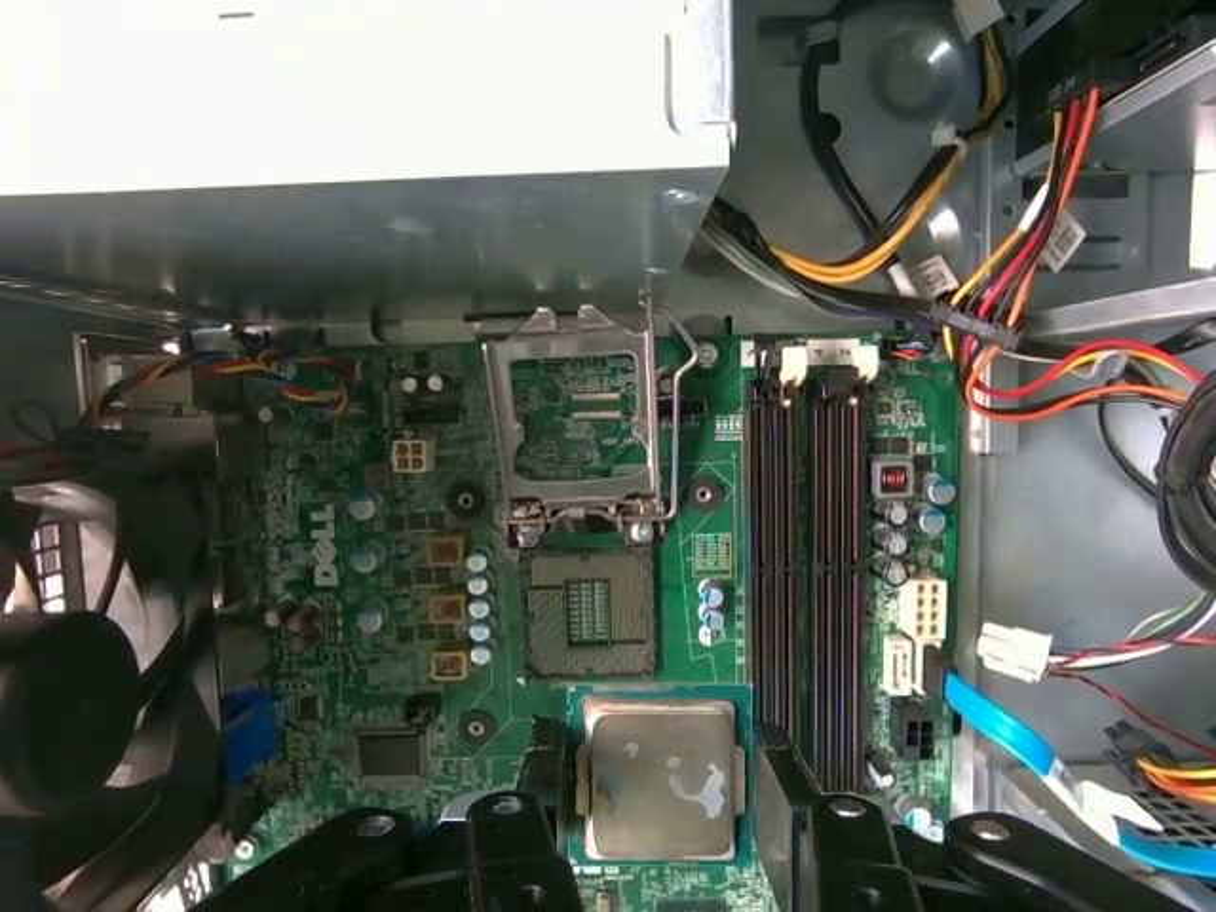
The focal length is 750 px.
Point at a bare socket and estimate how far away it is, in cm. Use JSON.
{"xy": [591, 616], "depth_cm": 23.8}
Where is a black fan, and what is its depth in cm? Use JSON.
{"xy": [76, 665], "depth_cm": 14.3}
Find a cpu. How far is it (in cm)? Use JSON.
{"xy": [660, 787], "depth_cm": 15.1}
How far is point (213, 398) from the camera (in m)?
0.217
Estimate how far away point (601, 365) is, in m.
0.233
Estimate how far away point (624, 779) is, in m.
0.151
